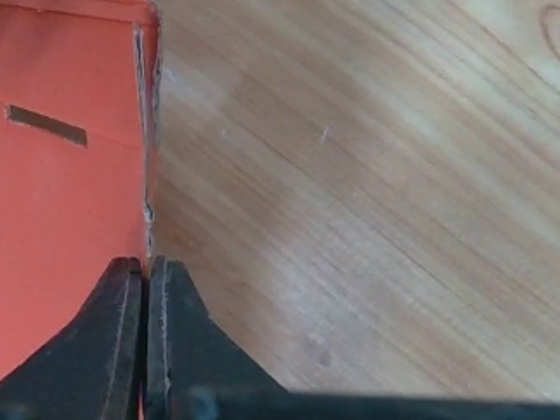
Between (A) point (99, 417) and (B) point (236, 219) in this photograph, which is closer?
(A) point (99, 417)

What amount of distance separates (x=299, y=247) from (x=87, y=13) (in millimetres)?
82

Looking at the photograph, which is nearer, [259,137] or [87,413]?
[87,413]

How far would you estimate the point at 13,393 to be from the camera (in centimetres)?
7.9

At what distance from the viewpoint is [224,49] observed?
0.185 m

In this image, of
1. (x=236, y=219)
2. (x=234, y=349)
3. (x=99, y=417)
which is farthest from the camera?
(x=236, y=219)

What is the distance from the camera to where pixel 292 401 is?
36 mm

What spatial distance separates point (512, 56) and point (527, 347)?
0.226 feet

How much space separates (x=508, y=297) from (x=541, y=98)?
0.047 m

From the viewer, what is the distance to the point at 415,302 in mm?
193

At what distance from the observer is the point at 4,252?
0.616 ft

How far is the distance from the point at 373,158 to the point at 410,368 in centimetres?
5.5

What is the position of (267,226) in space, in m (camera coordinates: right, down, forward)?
(-0.004, 0.004, 0.196)

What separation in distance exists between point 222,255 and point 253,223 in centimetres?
1.3

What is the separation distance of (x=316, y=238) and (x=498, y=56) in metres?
0.060

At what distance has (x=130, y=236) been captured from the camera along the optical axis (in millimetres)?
160

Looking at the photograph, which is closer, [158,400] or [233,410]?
[233,410]

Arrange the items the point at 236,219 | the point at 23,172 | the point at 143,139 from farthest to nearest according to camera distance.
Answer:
the point at 236,219 > the point at 23,172 > the point at 143,139

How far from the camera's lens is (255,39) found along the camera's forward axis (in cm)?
18.3

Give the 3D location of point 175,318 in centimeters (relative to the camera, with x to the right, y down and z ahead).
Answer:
(-1.5, 1.6, 10.6)

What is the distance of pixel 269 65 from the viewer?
0.602ft

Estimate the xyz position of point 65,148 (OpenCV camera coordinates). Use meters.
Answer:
(-0.049, -0.014, 0.165)

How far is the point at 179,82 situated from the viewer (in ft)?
0.624
